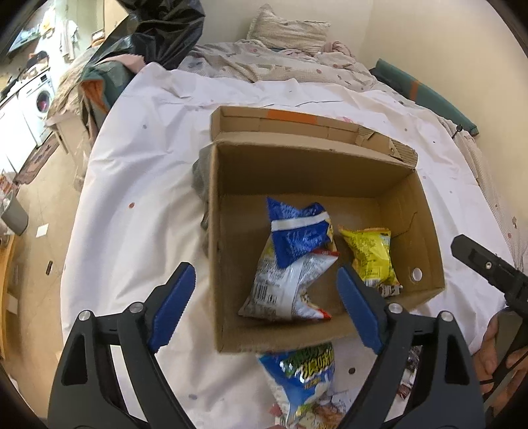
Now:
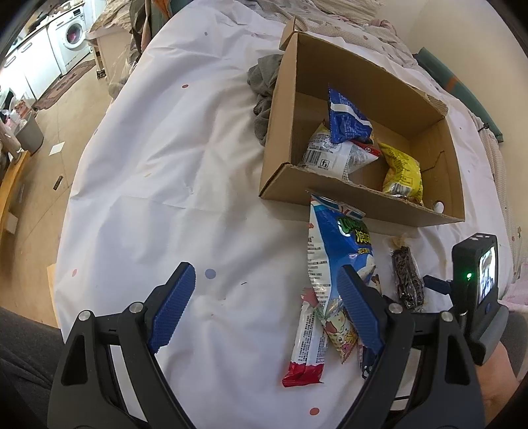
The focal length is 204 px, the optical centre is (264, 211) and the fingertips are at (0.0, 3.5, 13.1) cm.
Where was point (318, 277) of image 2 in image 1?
[279, 396]
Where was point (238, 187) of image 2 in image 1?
[198, 324]
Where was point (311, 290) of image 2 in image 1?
[277, 403]
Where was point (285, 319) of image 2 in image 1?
[262, 422]
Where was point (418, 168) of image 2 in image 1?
[387, 247]
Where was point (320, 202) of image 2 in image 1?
[266, 354]
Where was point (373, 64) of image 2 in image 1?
[315, 148]
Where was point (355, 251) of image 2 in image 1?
[302, 387]
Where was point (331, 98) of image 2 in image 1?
[272, 214]
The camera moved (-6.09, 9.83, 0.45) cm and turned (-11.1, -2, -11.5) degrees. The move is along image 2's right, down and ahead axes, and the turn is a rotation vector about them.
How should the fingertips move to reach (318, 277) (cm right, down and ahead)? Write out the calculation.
In image 1: (279, 396)
Lens distortion: too large to triangulate
Estimated depth: about 16.2 cm
Right of the camera: about 4.5 cm
Down from the camera: about 5.5 cm
Offset = (right, down, depth) - fingertips = (4.5, 5.5, 16.2) - (0.0, 3.5, 13.1) = (4.5, 2.0, 3.1) cm
Would the fingertips close on that exact spot? no
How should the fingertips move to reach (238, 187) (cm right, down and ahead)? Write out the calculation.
In image 1: (198, 324)
Lens distortion: too large to triangulate
Estimated depth: about 21.9 cm
Right of the camera = (x - centre x) * depth / focal length = (238 - 264) * 21.9 / 204 = -2.8 cm
Down from the camera = (y - centre y) * depth / focal length = (187 - 211) * 21.9 / 204 = -2.6 cm
Offset = (right, down, depth) - fingertips = (-2.8, -2.6, 21.9) - (0.0, 3.5, 13.1) = (-2.8, -6.1, 8.8) cm
Would the fingertips close on that exact spot? no
